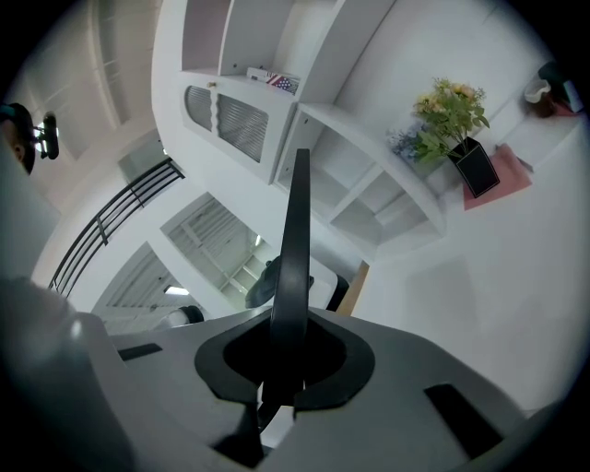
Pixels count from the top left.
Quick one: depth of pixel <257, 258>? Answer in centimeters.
580.8 cm
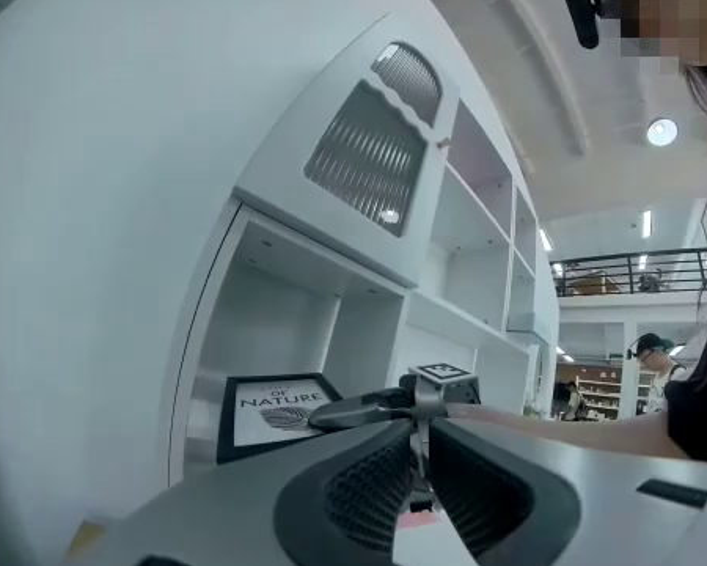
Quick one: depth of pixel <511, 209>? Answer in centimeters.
71.6 cm
